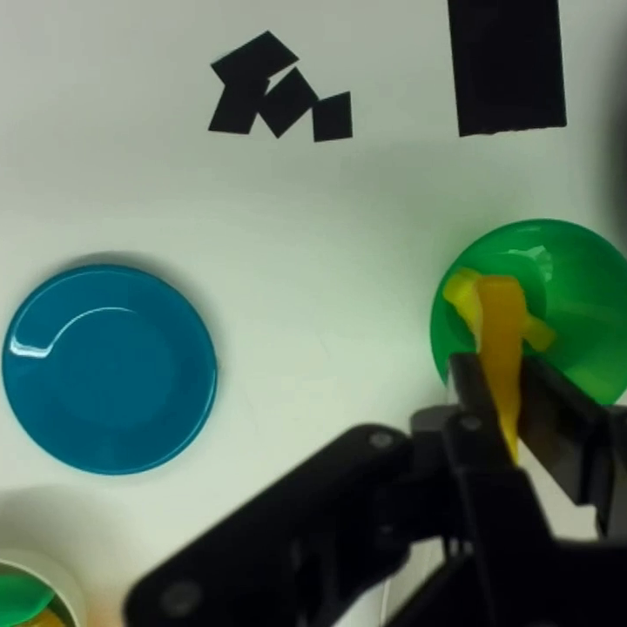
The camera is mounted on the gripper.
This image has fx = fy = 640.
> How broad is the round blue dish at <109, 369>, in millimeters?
98 mm
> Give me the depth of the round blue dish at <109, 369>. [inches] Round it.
12 in
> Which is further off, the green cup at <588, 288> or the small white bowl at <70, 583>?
The small white bowl
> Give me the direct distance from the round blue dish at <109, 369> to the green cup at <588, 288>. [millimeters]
216 mm
